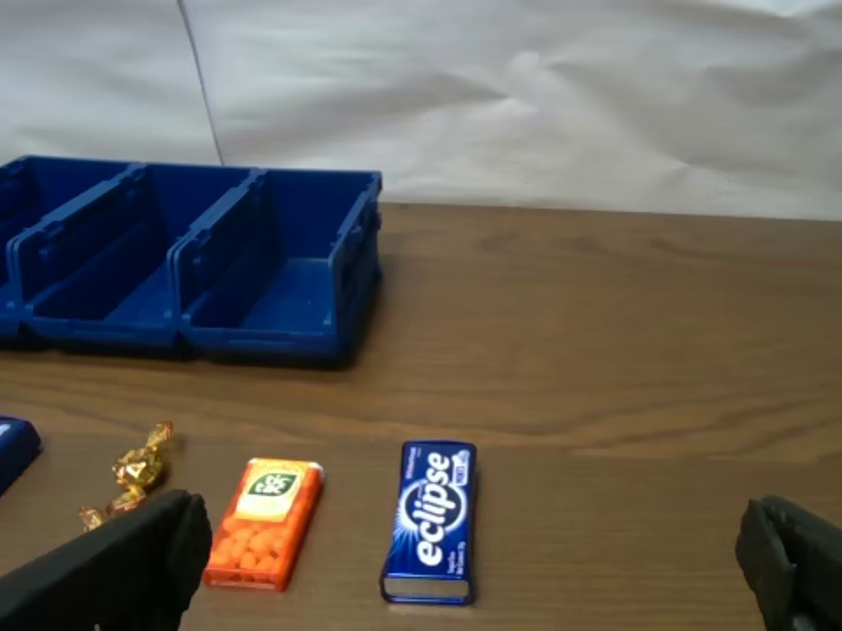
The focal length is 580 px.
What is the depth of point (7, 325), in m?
0.358
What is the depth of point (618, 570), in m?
0.267
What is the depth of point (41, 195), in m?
0.468
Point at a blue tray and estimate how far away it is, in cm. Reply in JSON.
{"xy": [90, 253], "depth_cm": 40.0}
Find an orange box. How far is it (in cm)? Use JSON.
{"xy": [269, 510], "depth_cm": 27.0}
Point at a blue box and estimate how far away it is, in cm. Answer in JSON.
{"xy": [425, 575], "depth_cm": 24.0}
